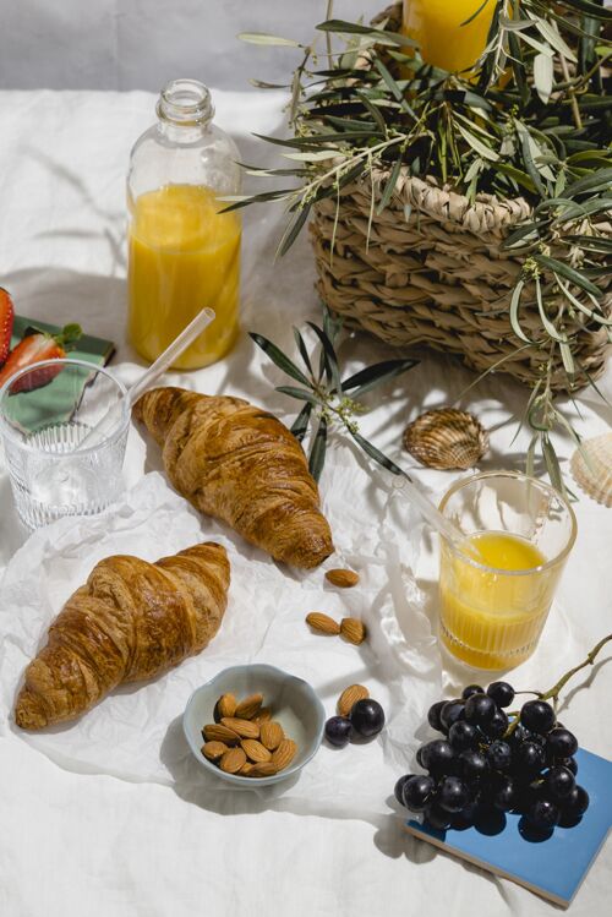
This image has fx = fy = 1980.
The ceramic bowl at (276, 697) and the croissant at (125, 631) sit about 95mm from each other.
The bunch of grapes at (496, 763) lies at roughly 1079mm from the camera.
The depth at the glass of orange juice at (501, 567) is 1179mm.
By my estimate, the croissant at (125, 631) is 1131mm from the camera.
The distance from the glass of orange juice at (501, 567) to the bunch of grapes at (496, 763) is 143mm.
